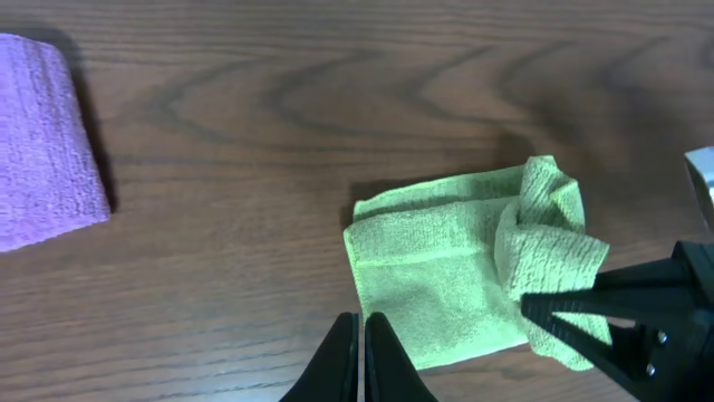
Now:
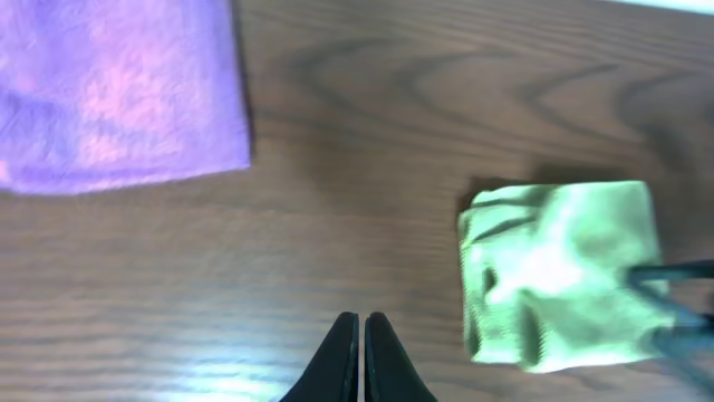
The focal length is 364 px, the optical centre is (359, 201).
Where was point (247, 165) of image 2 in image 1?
[108, 216]
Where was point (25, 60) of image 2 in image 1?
out of view
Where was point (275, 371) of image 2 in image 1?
out of view
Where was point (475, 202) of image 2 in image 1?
[357, 212]
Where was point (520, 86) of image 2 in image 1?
[394, 85]
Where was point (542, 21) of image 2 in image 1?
[410, 16]
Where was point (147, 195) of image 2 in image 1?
[3, 266]
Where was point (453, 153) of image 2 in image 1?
[332, 165]
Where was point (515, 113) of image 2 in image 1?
[393, 113]
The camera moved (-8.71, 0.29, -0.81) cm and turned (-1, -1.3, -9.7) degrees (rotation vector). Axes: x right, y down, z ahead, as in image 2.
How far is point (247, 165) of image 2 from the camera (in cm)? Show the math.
Match in image 1: (108, 216)
Lens distortion: small
With the camera's turn undone = (108, 216) rotated by (1, 1.3, 9.7) degrees = (121, 168)
Shift in x = 121 - 247 = -126 px
Pixels from centre = 121 - 359 = -238 px
Depth = (focal length * move right - pixels from centre * move ahead) / shift = (364 * (-8.71) - (-238) * (-0.81)) / (-126) = (-3170.44 - 192.78) / (-126) = -3363.22 / (-126) = 26.7 cm
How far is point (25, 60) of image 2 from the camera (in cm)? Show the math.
Match in image 1: out of view, so can't triangulate
Depth by eye ≈ 22.0 cm
